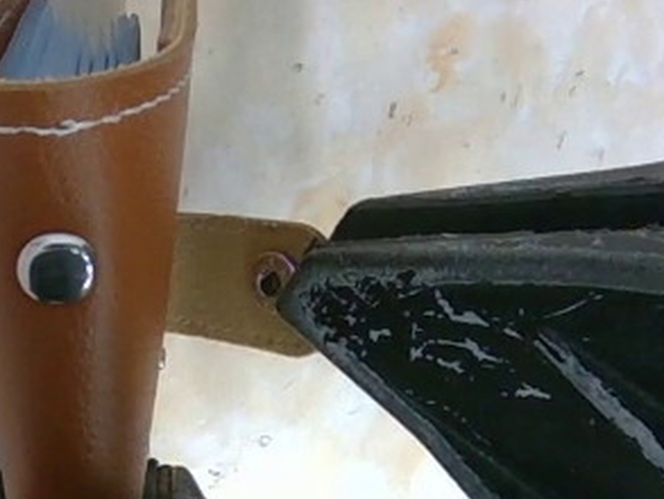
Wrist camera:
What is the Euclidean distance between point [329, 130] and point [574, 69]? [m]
0.079 meters.
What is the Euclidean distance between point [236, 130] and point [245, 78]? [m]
0.009 meters.
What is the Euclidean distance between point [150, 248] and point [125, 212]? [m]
0.006 meters.
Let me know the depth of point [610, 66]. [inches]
10.4 inches.
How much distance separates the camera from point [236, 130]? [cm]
18.4 centimeters.
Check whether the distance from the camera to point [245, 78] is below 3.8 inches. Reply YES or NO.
NO.
